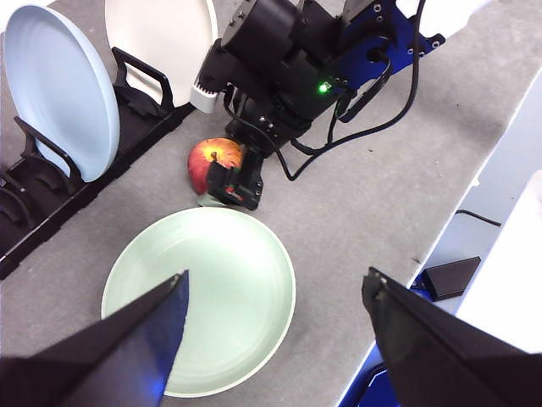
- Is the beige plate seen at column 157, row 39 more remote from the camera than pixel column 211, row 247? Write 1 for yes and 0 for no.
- 1
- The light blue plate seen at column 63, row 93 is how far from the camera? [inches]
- Looks like 18.3 in.
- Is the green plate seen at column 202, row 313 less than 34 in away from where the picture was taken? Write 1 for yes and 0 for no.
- 1
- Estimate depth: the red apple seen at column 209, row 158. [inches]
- 17.6 in.
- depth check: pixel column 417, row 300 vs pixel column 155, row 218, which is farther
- It's pixel column 155, row 218.
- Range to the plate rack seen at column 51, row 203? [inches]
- About 18.9 in.
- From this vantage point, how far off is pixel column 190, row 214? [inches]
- It's about 17.8 in away.
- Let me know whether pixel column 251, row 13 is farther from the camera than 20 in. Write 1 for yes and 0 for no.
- 0
